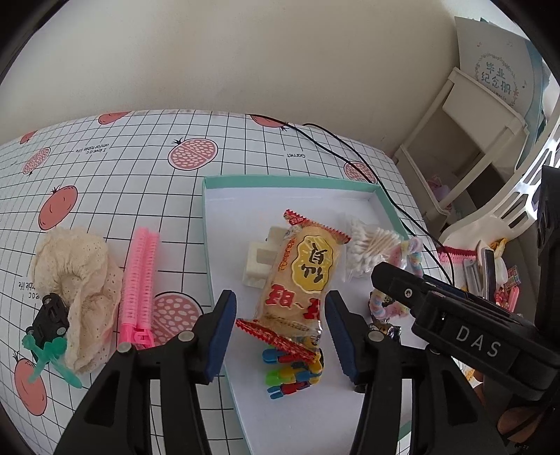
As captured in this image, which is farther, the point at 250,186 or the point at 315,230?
the point at 250,186

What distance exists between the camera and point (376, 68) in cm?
29.6

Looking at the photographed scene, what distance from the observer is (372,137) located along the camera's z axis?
1.483 ft

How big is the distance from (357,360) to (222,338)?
0.179ft

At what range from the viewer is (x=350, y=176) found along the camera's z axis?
1.019 ft

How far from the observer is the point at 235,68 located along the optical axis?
11.75 inches

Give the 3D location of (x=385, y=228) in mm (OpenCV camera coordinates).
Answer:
(141, -17, 262)

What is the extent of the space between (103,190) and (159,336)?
0.18 meters

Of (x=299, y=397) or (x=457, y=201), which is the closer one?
(x=299, y=397)

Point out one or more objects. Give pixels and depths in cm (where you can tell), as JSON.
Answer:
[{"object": "small black toy car", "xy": [48, 320]}, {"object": "yellow snack packet", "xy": [304, 276], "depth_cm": 12.7}, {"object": "teal-rimmed tray", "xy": [290, 181], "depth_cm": 22.7}, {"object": "pink hair roller", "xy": [138, 284], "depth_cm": 13.3}, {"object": "cream lace cloth", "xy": [81, 284]}, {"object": "tabletop", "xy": [139, 168], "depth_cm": 21.2}]

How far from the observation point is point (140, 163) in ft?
0.71

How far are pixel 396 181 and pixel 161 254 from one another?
1.294 ft

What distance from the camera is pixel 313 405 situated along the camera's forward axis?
141 millimetres

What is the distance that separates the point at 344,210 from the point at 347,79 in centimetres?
30.0

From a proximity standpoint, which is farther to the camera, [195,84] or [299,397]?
[195,84]

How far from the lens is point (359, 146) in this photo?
0.38 meters

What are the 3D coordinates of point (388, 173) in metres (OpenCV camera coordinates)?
(0.210, -0.128, 0.359)

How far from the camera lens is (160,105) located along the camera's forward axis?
0.33 metres
